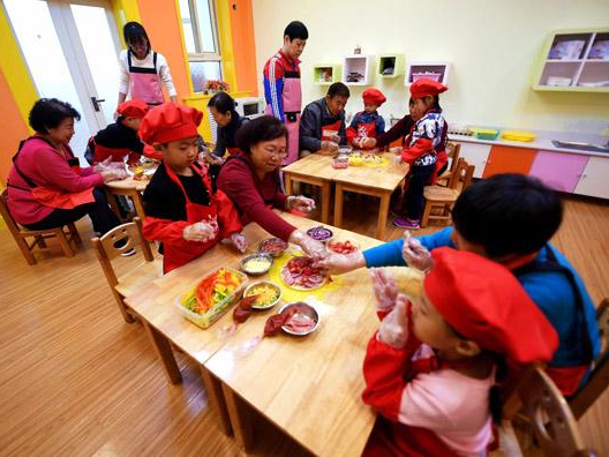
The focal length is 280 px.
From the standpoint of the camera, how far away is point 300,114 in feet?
13.0

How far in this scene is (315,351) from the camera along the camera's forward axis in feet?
3.22

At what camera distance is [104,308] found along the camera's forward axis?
7.42 feet

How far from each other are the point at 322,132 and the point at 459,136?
2260mm

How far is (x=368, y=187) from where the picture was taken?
2.56m

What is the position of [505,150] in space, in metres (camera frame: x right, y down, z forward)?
(2.88, -1.12, 4.11)

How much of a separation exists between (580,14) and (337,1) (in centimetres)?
334

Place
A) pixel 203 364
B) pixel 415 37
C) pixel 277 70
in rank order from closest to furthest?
pixel 203 364
pixel 277 70
pixel 415 37

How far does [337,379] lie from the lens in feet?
2.94

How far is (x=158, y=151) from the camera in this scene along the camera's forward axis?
1.47 meters

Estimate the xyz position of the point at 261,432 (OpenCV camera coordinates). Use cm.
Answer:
(-23, 107, 147)

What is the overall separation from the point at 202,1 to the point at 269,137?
547cm

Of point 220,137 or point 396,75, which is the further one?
point 396,75

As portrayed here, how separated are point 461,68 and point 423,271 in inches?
175

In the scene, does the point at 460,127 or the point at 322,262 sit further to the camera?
the point at 460,127

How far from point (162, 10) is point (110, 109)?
5.79ft

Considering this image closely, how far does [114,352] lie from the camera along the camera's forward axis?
6.27ft

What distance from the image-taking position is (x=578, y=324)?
2.74 feet

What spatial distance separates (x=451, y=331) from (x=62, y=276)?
10.8 ft

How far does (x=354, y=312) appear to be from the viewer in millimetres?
1137

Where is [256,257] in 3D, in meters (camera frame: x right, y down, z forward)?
(-0.25, 0.15, 1.44)

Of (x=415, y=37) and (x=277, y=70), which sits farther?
(x=415, y=37)

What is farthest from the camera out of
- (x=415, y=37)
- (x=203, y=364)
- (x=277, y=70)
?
(x=415, y=37)
